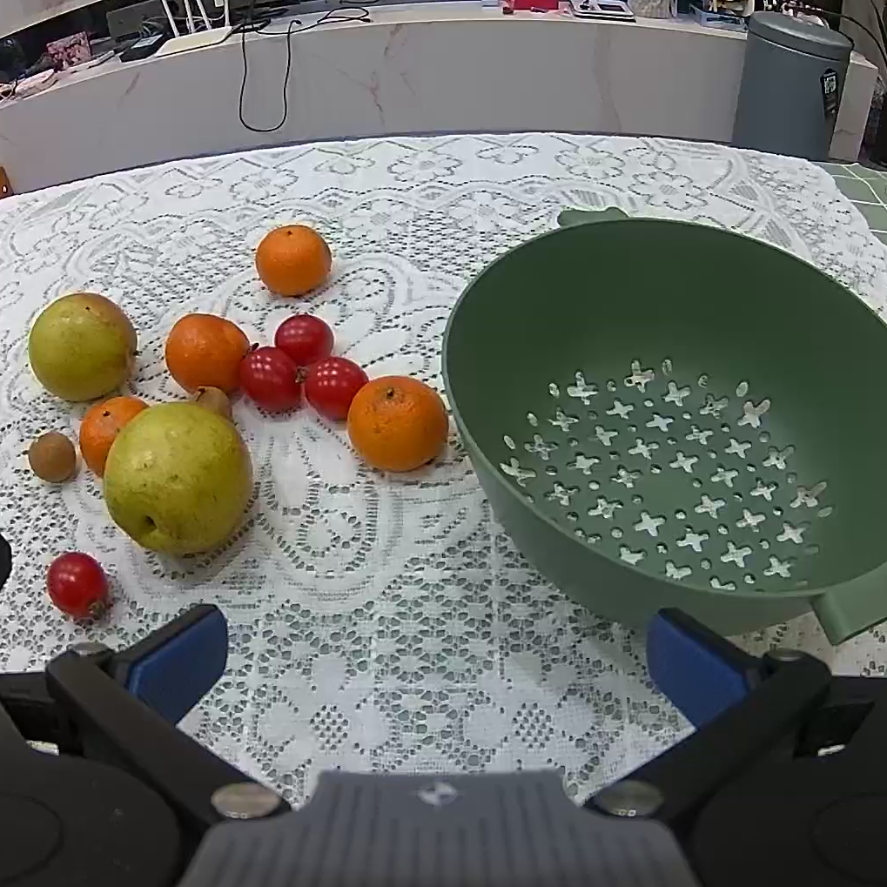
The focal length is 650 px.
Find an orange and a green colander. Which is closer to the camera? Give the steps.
Orange: pixel (398, 419), depth ~ 27.6 cm
Green colander: pixel (688, 423), depth ~ 30.5 cm
Compare the depths: 27.6 < 30.5
Closer: orange
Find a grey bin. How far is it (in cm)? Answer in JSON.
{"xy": [795, 65], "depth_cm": 104.5}
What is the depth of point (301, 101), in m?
1.418
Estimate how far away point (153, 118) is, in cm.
143.4
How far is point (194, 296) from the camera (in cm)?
40.2
